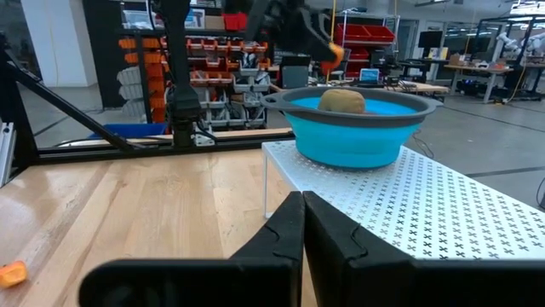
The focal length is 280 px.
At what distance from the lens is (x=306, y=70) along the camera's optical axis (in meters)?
2.370

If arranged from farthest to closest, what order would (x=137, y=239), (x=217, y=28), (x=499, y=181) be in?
(x=499, y=181), (x=217, y=28), (x=137, y=239)

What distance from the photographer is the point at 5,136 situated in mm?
596

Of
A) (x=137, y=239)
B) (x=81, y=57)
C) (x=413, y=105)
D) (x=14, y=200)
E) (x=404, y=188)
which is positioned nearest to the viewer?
(x=404, y=188)

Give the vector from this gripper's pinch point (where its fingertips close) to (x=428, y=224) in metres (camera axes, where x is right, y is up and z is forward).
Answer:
(0.131, -0.045, 0.141)

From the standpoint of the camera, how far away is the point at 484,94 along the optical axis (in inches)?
231.67

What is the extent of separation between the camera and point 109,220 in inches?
18.38

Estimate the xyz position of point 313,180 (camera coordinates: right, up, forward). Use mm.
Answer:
(47, -30, 325)

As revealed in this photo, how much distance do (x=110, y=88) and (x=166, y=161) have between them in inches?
147.87

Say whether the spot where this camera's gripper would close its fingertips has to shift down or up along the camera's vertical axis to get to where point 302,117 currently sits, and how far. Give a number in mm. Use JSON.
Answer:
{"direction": "up", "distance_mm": 61}

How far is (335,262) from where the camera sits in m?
0.064

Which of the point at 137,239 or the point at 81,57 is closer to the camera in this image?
the point at 137,239

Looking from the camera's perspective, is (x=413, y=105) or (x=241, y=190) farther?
(x=241, y=190)

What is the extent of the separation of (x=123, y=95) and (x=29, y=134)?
221.3 cm

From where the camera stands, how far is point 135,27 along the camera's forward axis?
7.750ft

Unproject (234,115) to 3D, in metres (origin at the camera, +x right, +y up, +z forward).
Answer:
(-0.350, 0.348, 2.445)

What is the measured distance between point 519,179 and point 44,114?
18.983 ft

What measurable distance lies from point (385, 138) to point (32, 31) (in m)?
5.909

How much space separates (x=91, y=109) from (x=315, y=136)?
417.9cm

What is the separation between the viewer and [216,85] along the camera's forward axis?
2.324 meters

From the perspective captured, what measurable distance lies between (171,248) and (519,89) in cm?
771.4

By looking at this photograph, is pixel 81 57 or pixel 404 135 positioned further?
pixel 81 57

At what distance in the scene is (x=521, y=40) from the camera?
536.6cm

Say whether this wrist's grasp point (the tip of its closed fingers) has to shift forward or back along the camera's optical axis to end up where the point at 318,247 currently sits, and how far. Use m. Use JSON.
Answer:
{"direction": "back", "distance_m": 0.032}

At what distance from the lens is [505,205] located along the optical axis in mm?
280

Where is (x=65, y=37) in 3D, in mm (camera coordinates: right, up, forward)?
(-3382, 1911, 4416)

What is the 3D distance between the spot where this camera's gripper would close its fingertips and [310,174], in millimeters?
235
